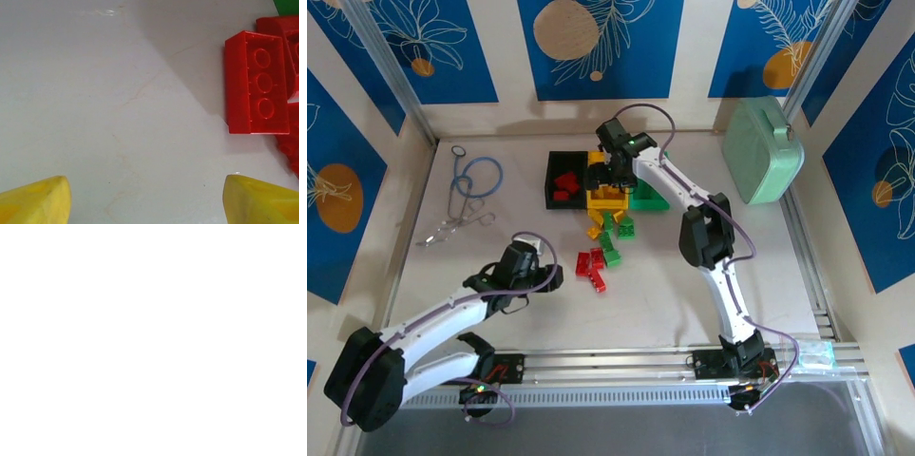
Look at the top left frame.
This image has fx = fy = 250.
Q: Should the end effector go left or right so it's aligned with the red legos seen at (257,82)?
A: right
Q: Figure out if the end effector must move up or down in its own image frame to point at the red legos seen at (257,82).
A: up
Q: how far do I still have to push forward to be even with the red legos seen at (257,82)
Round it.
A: ~0.07 m
